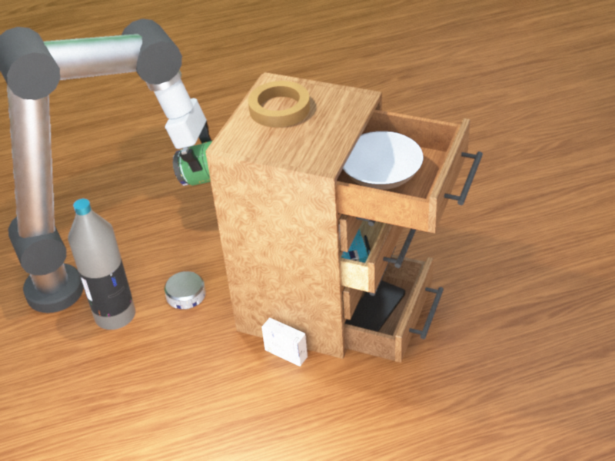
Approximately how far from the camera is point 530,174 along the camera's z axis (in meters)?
2.193

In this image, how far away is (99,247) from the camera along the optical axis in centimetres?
175.6

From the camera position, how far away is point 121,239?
211.1cm

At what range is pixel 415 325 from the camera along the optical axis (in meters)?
1.852

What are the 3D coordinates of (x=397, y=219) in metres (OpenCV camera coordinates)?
(0.150, -0.019, 1.536)

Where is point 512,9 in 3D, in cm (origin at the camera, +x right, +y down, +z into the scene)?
(61.2, -66.0, 274.6)

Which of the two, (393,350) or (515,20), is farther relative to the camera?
(515,20)

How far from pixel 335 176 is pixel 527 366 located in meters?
0.585

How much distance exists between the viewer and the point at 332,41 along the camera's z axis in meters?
2.674

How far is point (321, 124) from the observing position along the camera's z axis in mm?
1611

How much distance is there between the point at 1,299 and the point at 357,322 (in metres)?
0.780

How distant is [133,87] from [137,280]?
759 millimetres

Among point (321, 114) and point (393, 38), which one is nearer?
point (321, 114)

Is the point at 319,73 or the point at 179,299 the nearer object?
the point at 179,299

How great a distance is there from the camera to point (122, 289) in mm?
1860

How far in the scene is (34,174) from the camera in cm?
175.0

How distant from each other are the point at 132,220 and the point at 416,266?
0.690m
